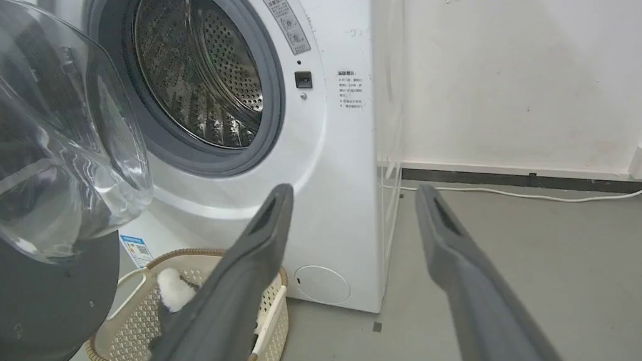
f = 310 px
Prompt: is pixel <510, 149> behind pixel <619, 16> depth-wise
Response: yes

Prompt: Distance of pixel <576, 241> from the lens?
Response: 70.6 centimeters

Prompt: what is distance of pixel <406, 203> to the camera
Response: 92.5 centimeters

